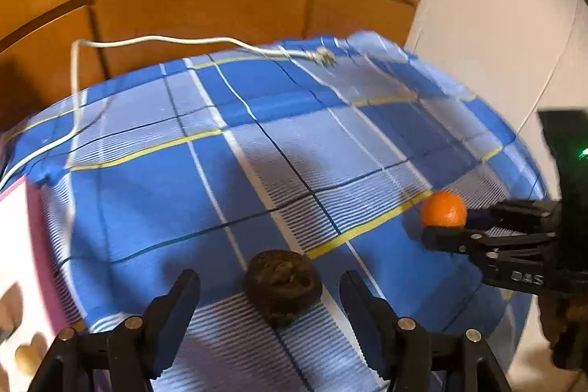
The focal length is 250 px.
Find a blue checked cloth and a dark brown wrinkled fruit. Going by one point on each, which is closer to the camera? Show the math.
Blue checked cloth: at (204, 162), depth ~ 22.1 cm
Dark brown wrinkled fruit: at (283, 285), depth ~ 13.8 cm
Depths: 13.8 < 22.1
Closer: dark brown wrinkled fruit
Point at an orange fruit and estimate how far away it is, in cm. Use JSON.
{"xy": [443, 210], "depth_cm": 15.5}
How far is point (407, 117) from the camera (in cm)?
30.9
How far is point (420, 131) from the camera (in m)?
0.295
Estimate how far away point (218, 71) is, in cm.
31.6
